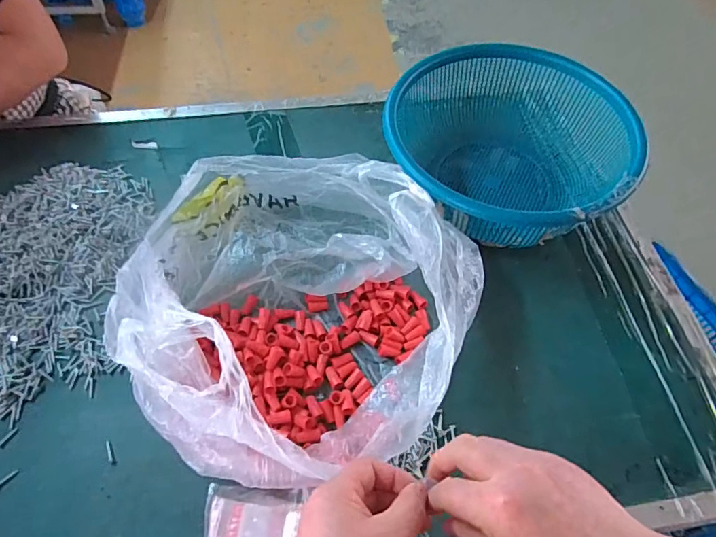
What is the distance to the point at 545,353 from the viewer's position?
20.27 inches

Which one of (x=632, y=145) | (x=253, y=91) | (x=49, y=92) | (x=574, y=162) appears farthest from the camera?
(x=253, y=91)

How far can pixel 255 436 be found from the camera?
1.189ft

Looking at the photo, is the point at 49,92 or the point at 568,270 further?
the point at 49,92

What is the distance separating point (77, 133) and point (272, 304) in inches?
15.52

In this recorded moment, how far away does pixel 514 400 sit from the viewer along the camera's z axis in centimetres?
48.6

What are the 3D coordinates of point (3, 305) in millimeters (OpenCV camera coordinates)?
(-378, 39, 516)

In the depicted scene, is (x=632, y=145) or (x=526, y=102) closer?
(x=632, y=145)

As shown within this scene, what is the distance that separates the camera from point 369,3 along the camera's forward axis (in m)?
2.300

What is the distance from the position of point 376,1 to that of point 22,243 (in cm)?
220.7

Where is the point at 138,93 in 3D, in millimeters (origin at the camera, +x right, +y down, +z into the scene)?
(-866, -689, 1911)

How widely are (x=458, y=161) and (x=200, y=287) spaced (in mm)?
373

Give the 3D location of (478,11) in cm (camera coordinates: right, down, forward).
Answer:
(58.0, -123.7, 233.3)

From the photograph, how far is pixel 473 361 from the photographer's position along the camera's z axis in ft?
1.643

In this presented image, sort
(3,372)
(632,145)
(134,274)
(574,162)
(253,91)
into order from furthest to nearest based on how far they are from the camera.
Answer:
(253,91), (574,162), (632,145), (3,372), (134,274)

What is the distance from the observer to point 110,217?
58.0cm

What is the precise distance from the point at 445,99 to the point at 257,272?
34.8 centimetres

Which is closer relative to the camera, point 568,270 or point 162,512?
point 162,512

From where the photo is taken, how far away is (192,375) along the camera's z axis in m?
0.424

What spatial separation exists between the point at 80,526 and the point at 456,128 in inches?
23.74

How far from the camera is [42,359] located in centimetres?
48.8

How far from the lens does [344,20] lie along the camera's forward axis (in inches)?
88.15

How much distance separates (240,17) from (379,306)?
214.0cm
